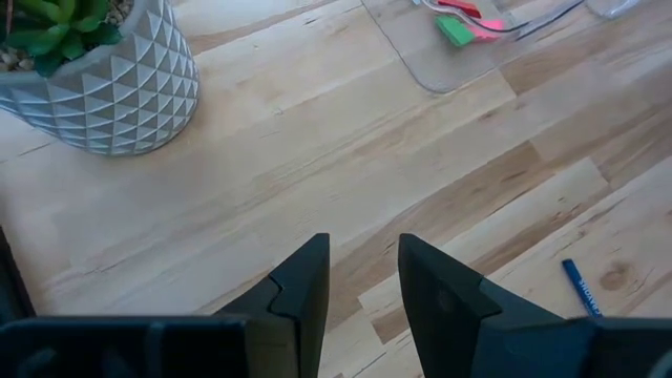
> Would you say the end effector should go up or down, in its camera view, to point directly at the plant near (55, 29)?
up
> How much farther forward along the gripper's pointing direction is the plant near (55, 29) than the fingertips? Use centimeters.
9.1
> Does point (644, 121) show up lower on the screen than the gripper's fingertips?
no
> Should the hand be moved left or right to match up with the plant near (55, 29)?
left
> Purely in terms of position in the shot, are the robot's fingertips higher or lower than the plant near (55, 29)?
lower
